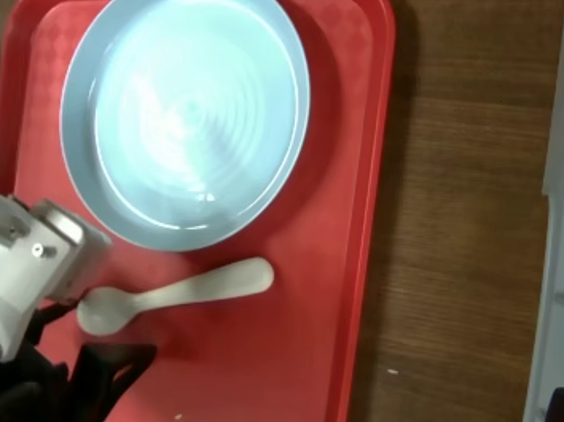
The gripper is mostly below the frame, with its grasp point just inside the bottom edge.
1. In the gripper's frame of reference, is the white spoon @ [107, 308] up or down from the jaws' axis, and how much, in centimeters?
The gripper should go 13 cm down.
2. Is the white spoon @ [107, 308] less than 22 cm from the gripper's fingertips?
no
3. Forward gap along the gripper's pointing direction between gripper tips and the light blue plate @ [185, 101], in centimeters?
Approximately 28 cm.
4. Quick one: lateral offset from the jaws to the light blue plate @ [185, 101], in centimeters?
Something like 8 cm to the left.
